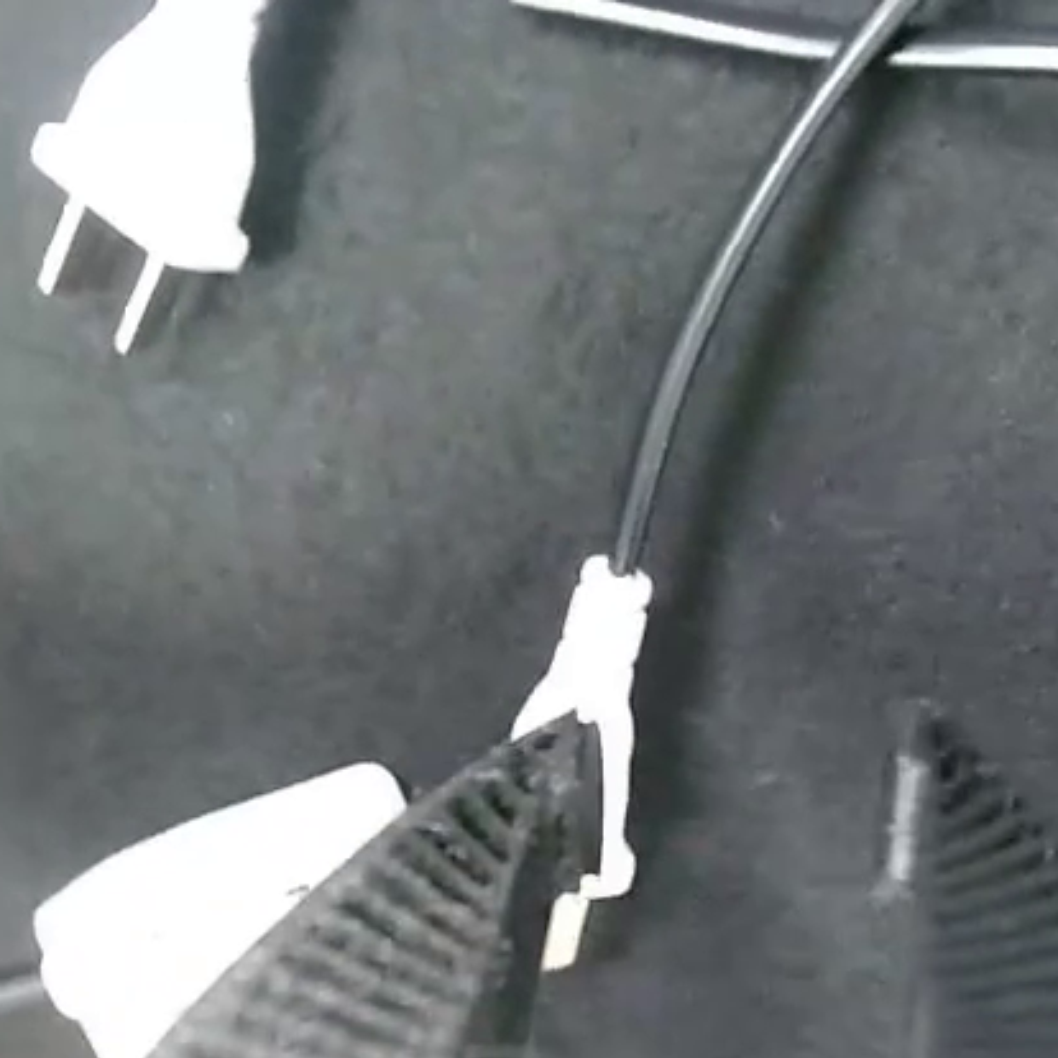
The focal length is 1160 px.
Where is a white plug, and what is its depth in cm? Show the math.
Position in the image: (149, 154)
Opposite edges: (33, 161), (249, 181)
Span in pixels = √((249 − 33)² + (181 − 161)²) = 217 px
Real span ≈ 2.6 cm
Distance from the camera = focal length × real span / span in pixels = 1160 × 2.6 / 217 = 13.9 cm
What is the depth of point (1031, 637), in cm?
14.0
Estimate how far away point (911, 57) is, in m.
0.13
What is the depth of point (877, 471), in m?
0.14
